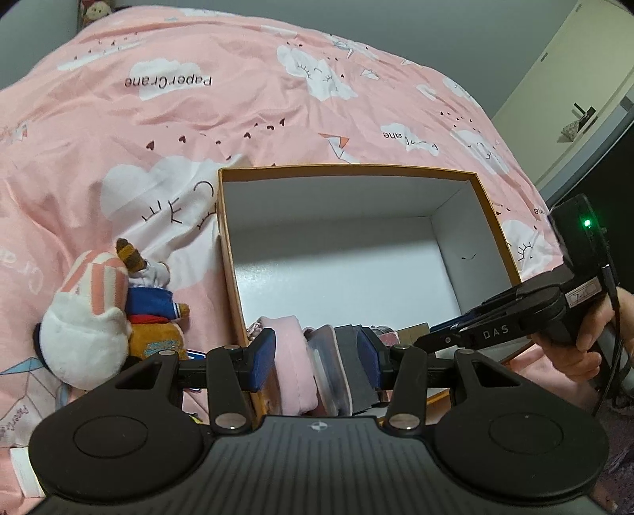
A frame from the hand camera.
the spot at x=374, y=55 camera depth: 39.7 inches.
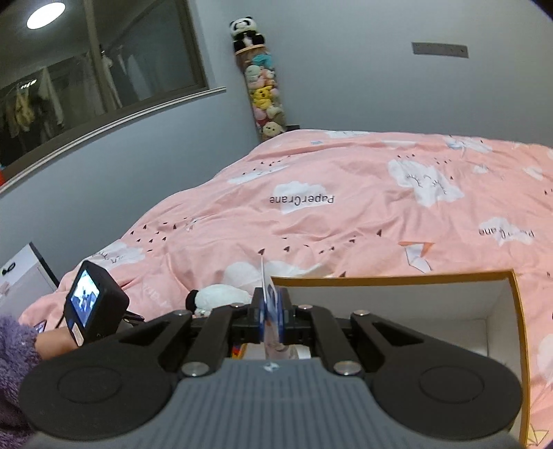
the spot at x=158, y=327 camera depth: 3.1 inches.
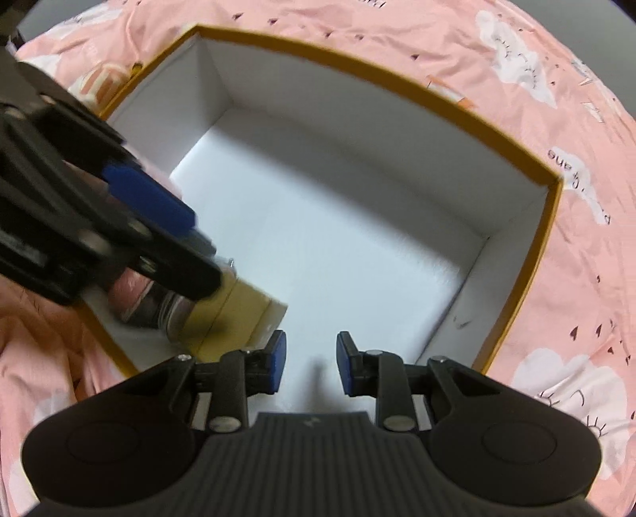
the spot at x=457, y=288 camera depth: 10.8 inches.
